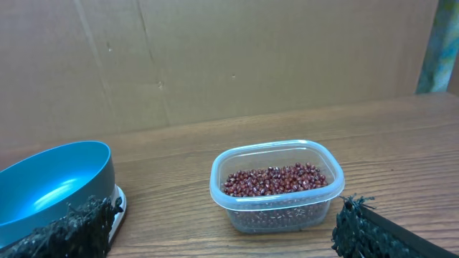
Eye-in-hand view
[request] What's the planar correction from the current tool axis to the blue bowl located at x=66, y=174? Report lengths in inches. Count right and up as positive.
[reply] [-10.3, -6.0]
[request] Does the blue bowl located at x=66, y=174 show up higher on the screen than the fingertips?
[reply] yes
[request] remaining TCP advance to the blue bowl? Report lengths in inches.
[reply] 9.2
